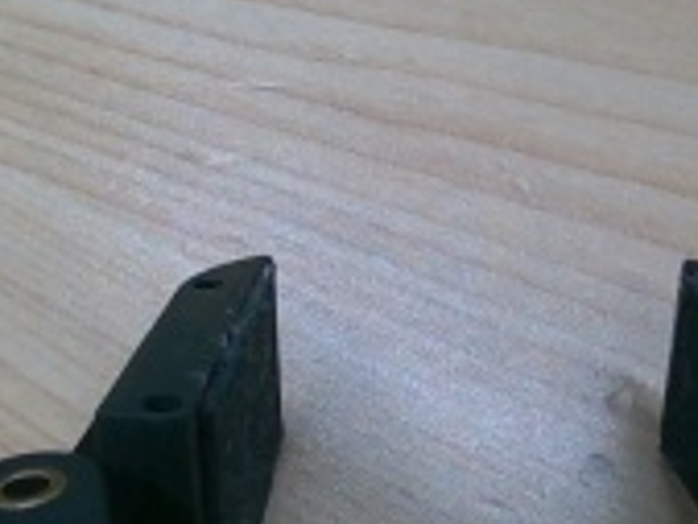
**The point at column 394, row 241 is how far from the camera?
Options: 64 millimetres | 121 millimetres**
121 millimetres

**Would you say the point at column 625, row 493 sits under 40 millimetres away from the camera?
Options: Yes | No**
No

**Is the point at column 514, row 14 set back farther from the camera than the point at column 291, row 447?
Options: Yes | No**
Yes

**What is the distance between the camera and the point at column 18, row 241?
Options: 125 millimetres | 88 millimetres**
125 millimetres

